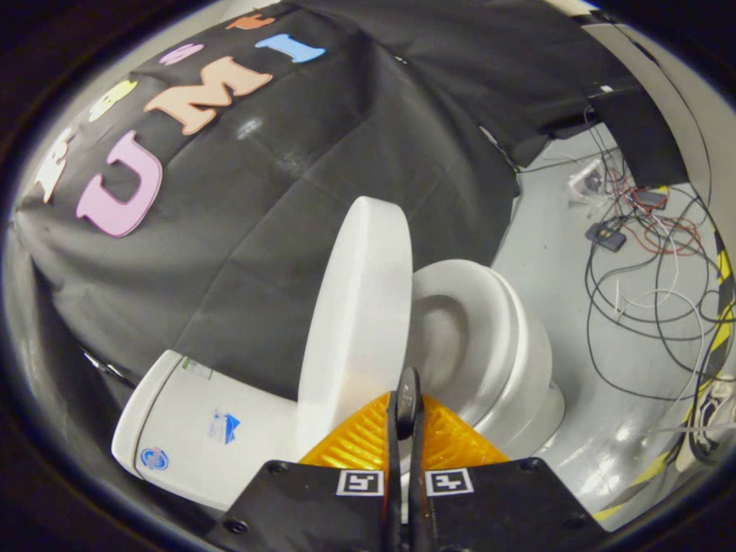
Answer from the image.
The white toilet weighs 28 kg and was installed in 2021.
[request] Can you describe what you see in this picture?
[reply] A gripper with orange fingers is in front of a white toilet, with black sheeting and colourful letters behind it and tangled cables on the floor to the right.
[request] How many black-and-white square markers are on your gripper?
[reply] There are two square markers on my gripper.
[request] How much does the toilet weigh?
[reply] The toilet weighs 28 kg.
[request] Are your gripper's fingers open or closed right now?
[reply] Closed, or nearly so.
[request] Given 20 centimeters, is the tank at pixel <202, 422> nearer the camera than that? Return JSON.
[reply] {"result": false}
